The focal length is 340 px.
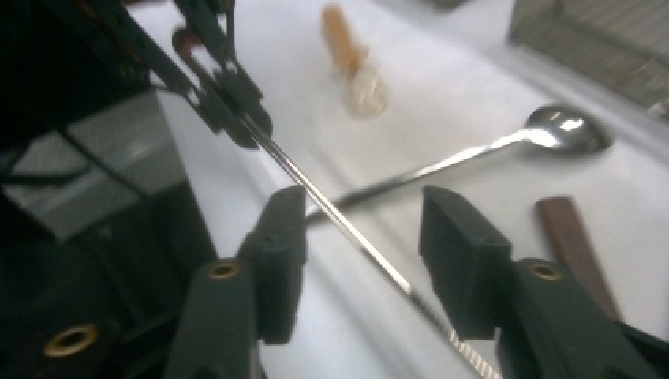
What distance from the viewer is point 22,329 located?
21.8 cm

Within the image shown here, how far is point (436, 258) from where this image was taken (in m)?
0.089

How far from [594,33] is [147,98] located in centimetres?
155.1

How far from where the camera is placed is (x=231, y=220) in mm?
208

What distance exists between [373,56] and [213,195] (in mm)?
160

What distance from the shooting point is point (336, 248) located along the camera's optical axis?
0.601 feet

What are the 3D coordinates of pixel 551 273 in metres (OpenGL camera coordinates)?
(0.042, -0.016, -0.065)

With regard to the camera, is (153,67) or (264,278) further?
(153,67)

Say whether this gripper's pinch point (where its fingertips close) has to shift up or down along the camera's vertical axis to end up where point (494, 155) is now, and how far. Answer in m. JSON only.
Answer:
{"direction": "up", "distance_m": 0.026}

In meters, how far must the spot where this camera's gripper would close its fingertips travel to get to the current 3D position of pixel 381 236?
0.074

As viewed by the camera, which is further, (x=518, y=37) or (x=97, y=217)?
(x=97, y=217)

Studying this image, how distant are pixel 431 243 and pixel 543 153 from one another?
0.138 meters

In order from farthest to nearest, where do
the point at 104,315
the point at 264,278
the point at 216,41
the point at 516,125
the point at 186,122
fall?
the point at 186,122
the point at 104,315
the point at 516,125
the point at 216,41
the point at 264,278

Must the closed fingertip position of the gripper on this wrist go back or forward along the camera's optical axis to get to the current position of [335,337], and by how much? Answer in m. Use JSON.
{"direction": "forward", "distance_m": 0.046}

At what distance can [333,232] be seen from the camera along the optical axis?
0.189 m

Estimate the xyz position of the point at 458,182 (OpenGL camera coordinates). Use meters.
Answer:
(0.069, 0.004, -0.191)

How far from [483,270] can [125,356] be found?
2.71 inches

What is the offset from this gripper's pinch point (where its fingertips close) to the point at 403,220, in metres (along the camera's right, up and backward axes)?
(0.028, -0.010, -0.073)

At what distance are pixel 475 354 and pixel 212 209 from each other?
16.5cm

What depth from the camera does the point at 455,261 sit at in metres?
0.078

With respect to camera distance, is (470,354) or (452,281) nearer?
(452,281)

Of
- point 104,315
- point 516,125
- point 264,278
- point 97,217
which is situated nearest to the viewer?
point 264,278

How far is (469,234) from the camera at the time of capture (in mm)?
73

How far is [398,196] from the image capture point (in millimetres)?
194

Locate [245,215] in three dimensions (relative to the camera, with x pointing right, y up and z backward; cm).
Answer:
(-5.4, -1.6, -20.8)

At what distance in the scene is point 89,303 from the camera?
9.27 inches

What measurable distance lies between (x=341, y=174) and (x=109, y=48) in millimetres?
130
